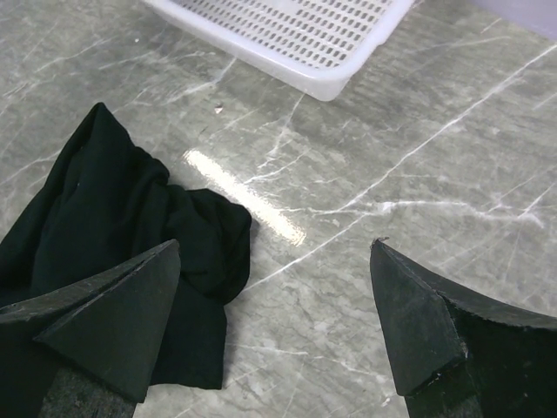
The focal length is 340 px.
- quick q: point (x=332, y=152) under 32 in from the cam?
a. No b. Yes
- b
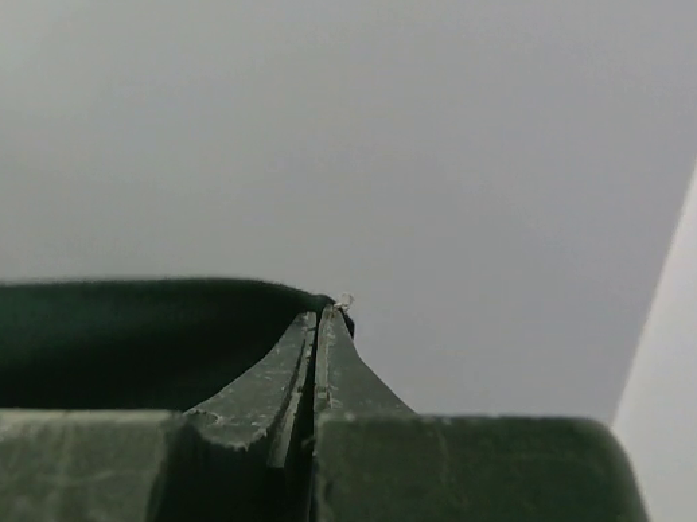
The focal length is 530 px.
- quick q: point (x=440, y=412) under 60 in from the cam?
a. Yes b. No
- a
